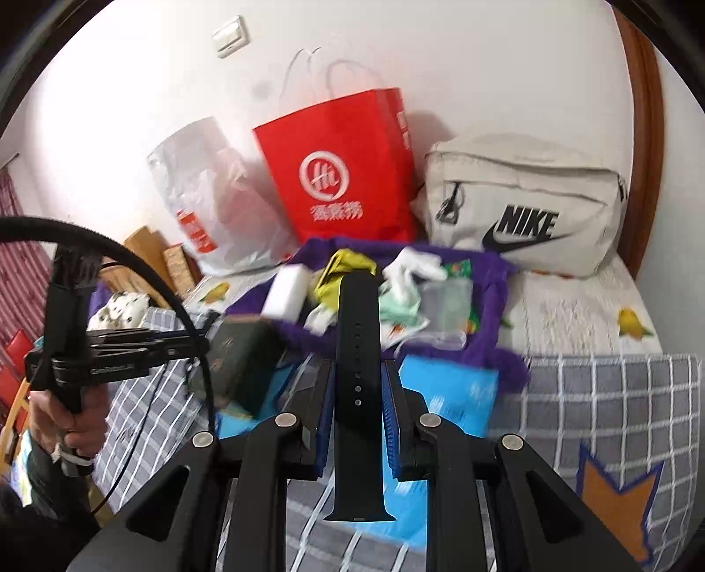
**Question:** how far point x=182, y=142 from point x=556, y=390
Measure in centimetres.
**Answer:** roughly 63.1 cm

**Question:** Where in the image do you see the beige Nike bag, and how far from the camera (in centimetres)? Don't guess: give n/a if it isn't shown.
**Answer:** x=525, y=207, 30.7 cm

